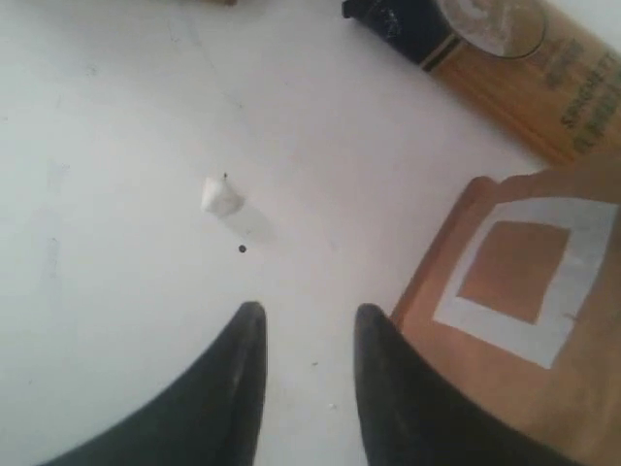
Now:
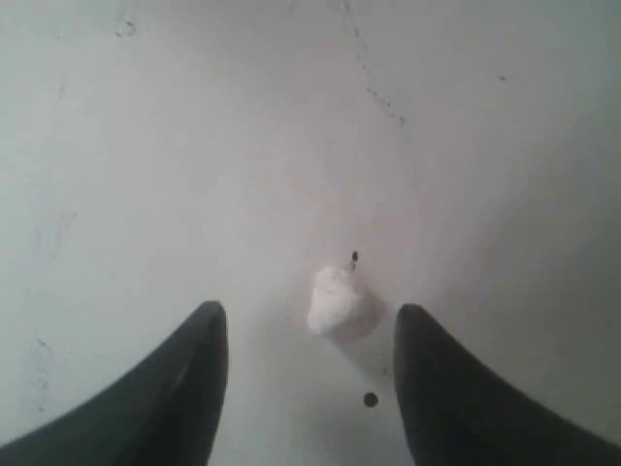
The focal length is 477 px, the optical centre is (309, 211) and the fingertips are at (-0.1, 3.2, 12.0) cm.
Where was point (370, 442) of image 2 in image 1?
[244, 271]
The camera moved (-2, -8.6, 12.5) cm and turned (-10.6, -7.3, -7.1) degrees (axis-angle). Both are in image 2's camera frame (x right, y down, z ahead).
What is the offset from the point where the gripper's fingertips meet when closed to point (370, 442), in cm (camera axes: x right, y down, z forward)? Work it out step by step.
In image 1: (244, 271)
Lens distortion: small
With the camera's turn undone = (244, 271) rotated by (10.6, 7.3, 7.1) degrees = (304, 178)
Disparity in y = 178 − 442 = -264 px
Pixels from centre = 178 − 211 = -33 px
Depth = (focal length × move down − pixels from centre × move ahead) ÷ disparity = (477 × (-8.6) − (-33) × 12.5) ÷ (-264) = (-4102.2 − (-412.5)) ÷ (-264) = -3689.7 ÷ (-264) = 14.0 cm
Right of the camera = (x − centre x) × depth ÷ focal length = (370 − 309) × 14.0 ÷ 477 = 1.8 cm
Down from the camera = (y − centre y) × depth ÷ focal length = (442 − 211) × 14.0 ÷ 477 = 6.8 cm
Offset = (right, down, depth) − fingertips = (1.8, 6.8, 14.0) − (-0.1, 3.2, 12.0) = (1.9, 3.6, 2.0) cm
Between the fingers? no
